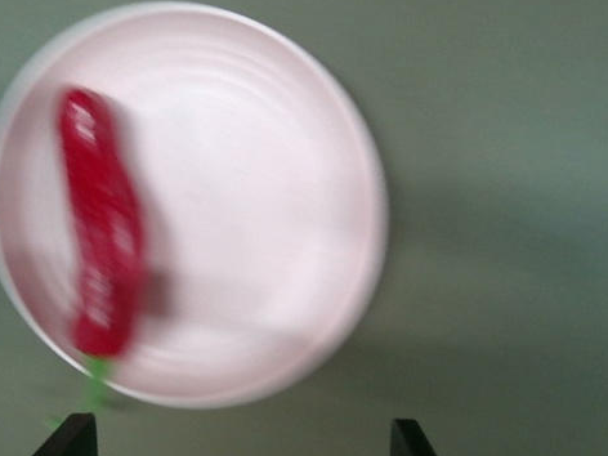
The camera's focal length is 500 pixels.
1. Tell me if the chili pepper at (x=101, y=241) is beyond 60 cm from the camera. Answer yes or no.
no
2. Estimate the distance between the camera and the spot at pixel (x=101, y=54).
It's about 24.6 cm away.
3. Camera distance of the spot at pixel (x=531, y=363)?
The camera is 27.2 cm from the spot at pixel (x=531, y=363).
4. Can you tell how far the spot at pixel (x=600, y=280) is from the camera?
About 26.5 cm from the camera.
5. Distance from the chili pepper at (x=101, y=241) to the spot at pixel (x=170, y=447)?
roughly 13.3 cm
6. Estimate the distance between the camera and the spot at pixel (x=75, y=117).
About 24.0 cm from the camera.
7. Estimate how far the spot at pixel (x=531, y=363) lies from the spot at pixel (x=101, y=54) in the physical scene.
My estimate is 27.6 cm.
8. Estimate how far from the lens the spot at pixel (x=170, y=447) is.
It's roughly 28.6 cm from the lens.
